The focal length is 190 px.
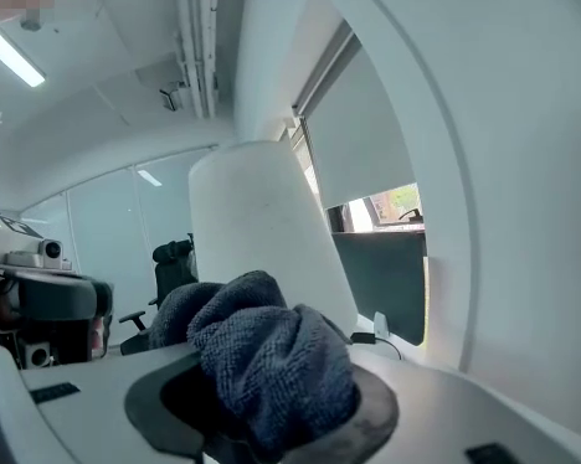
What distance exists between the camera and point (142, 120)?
1967mm

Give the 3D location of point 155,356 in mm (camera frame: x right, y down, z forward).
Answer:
(-57, 53, 58)

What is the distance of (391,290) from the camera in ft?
1.24

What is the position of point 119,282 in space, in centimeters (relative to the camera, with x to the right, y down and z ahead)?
(-225.8, 64.2, 185.2)

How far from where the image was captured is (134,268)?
1.94 meters

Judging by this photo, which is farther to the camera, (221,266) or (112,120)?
(112,120)

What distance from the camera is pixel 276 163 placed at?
0.470 feet

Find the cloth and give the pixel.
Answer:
(271, 361)

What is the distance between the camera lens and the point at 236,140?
2.43 metres

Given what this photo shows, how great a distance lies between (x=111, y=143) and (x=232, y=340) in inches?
129.06

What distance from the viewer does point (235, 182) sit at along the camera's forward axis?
131 mm

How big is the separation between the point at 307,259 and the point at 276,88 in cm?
105.6

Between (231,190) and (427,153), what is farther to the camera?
(427,153)

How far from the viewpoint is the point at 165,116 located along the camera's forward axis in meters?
2.08

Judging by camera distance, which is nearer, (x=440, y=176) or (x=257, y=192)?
(x=257, y=192)

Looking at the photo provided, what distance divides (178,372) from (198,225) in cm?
11.2

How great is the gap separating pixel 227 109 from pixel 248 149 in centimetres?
294.6

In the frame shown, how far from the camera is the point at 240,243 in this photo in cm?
12.7
